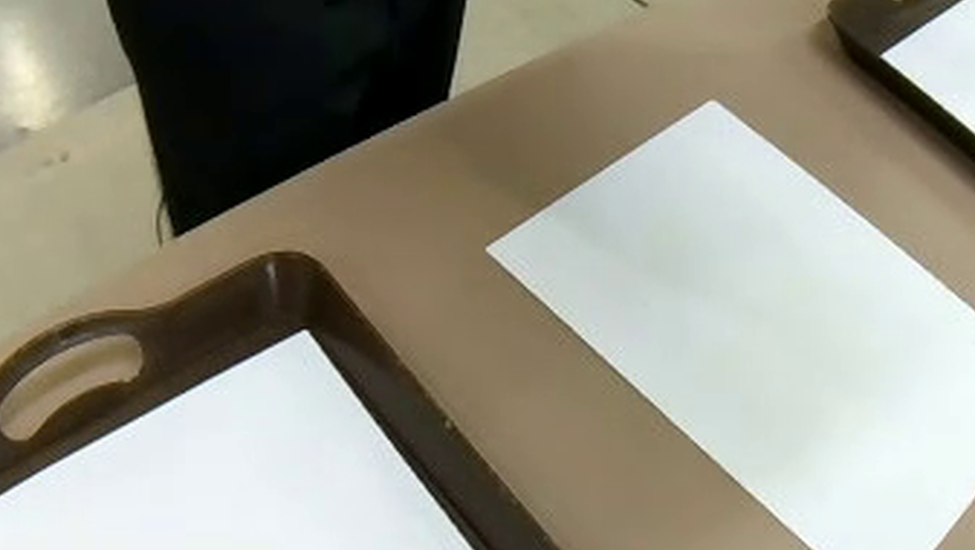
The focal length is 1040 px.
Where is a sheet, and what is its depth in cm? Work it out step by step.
Location: (747, 302)
Edges: (608, 168), (971, 500)
Apparent size = √((971 − 608)² + (500 − 168)²) = 492 px
Real size ≈ 29.5 cm
Distance = focal length × real size ÷ apparent size = 1040 × 29.5 ÷ 492 = 62.4 cm
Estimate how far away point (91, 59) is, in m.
1.800
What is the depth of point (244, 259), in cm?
55.6
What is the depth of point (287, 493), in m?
0.484
